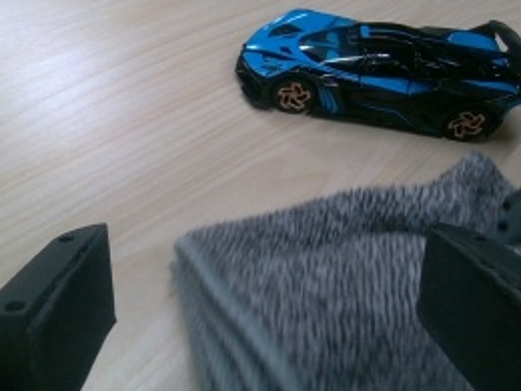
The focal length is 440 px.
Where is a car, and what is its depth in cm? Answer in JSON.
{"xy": [433, 81], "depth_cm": 21.4}
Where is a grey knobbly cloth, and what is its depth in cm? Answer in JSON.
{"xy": [333, 385], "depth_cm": 12.7}
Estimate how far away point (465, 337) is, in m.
0.080
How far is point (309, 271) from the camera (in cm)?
14.7
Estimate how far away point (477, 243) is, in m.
0.084
